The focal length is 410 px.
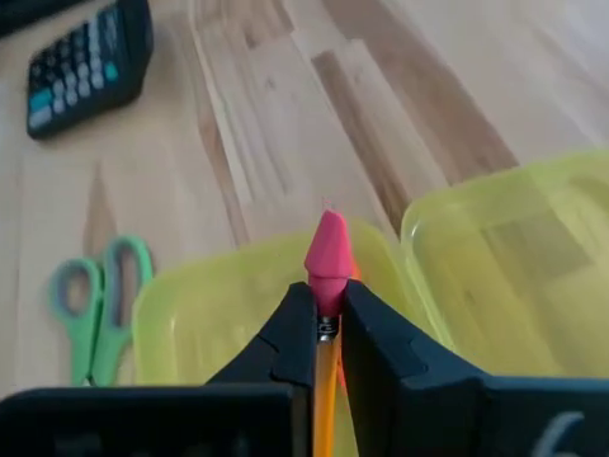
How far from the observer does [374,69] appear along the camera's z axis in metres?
0.319

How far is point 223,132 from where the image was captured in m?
0.320

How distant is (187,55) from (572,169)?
1.047 feet

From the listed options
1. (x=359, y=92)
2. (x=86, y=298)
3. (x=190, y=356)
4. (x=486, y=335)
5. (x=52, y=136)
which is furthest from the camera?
(x=52, y=136)

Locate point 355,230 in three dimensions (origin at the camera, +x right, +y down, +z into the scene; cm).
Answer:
(3.2, 0.1, 25.8)

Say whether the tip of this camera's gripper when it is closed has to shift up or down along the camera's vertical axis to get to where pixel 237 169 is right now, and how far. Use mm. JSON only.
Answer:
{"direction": "up", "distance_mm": 62}

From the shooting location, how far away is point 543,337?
21.4cm

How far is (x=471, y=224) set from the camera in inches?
9.79

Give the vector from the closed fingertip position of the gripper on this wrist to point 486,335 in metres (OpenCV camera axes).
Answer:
(0.090, 0.038, 0.110)

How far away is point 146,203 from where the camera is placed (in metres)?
0.303

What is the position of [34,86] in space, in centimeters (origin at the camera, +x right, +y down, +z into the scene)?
(-25.2, -13.2, 37.0)

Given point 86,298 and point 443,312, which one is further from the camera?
point 86,298

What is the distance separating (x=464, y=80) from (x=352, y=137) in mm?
91

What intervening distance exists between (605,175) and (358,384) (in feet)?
0.806

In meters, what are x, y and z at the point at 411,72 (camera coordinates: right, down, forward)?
(0.080, -0.116, 0.310)

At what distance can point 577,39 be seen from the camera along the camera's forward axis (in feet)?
0.964

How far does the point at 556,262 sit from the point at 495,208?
0.143 ft

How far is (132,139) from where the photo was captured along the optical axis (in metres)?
0.337

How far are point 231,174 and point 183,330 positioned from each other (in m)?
0.116

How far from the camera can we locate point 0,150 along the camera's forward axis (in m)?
0.364

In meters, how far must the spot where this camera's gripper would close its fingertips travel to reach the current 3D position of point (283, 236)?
0.161

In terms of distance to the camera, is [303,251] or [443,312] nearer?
[443,312]

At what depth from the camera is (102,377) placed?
0.809ft

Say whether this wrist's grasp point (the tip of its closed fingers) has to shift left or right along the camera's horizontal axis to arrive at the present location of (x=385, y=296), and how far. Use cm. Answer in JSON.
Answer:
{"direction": "right", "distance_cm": 4.0}

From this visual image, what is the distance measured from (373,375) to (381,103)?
0.265 m

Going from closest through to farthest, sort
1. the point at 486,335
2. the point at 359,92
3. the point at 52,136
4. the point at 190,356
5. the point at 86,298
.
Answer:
the point at 486,335, the point at 190,356, the point at 86,298, the point at 359,92, the point at 52,136

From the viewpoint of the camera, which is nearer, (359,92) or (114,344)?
(114,344)
